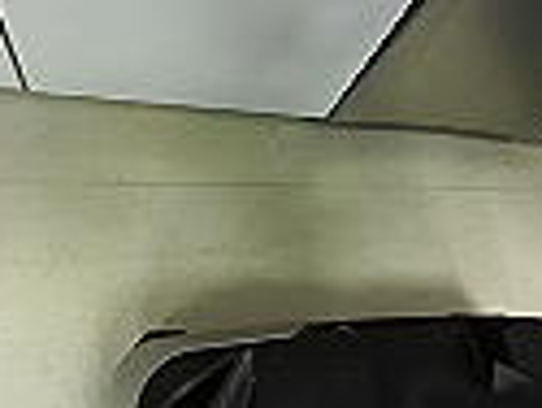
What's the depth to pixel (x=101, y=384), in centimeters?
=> 58.1
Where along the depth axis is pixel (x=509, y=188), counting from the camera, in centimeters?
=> 97.2
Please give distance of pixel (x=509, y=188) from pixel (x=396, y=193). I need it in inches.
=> 14.3
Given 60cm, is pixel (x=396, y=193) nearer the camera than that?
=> No
